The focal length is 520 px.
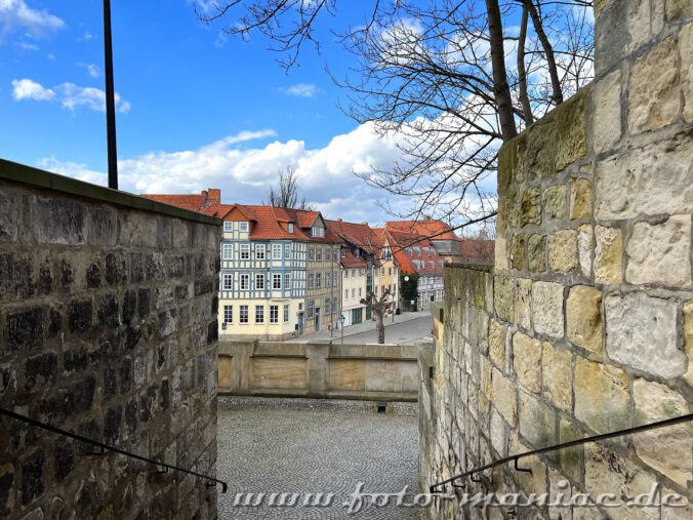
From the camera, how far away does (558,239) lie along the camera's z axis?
1.95 metres

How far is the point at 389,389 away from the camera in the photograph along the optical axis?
9.10m

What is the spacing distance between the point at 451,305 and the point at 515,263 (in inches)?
68.0

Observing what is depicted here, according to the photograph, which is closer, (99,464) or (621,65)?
(621,65)

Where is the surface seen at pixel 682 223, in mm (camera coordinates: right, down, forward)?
(806, -89, 1245)

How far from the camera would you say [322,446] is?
7.59 m

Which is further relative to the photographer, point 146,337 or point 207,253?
point 207,253

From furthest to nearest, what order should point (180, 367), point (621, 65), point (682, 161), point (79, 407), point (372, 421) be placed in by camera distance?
point (372, 421)
point (180, 367)
point (79, 407)
point (621, 65)
point (682, 161)

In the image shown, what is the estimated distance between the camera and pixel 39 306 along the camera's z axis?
1.91 meters

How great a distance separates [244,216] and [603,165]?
28.8 m

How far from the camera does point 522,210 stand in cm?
235

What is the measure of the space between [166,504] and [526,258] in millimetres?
2591

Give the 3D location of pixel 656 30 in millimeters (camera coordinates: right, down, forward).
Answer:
(808, -598, 1352)

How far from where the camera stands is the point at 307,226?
106 ft

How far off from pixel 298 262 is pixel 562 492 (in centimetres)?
2957

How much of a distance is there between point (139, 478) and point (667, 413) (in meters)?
2.55

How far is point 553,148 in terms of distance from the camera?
200 cm

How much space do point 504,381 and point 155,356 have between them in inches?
75.8

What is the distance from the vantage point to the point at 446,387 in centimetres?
437

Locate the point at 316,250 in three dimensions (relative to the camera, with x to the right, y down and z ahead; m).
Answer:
(-1.93, -0.59, 33.03)

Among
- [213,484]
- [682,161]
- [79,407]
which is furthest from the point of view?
[213,484]

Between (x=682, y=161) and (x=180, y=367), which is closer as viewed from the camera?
(x=682, y=161)

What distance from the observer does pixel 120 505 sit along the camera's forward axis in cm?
258
